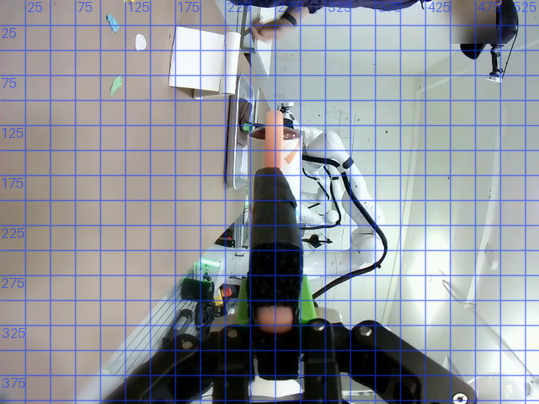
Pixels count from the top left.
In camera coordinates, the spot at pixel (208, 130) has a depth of 26.1in.
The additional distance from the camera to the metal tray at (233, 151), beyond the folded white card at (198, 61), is 17.6in.
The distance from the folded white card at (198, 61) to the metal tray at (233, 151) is 17.7in.
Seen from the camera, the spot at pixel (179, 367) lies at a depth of 3.5in.
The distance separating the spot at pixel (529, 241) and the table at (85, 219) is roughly 86.9in.
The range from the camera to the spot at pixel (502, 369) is 58.6in.
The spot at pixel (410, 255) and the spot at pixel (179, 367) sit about 160.4in from each other.
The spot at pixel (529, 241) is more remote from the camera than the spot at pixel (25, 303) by 50.9in.
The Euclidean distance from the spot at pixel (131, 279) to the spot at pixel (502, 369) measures 90.6in.
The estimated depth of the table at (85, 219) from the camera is 10.5in.
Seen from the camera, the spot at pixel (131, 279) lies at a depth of 14.8in.
